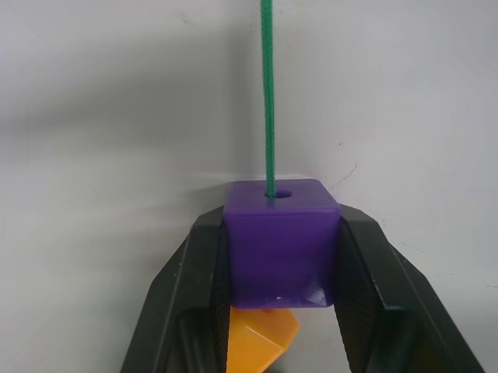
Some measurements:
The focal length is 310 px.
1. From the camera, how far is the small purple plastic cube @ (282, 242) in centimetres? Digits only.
7.6
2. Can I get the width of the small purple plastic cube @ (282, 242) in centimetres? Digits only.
2.7
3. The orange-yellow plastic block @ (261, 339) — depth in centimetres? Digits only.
9.5
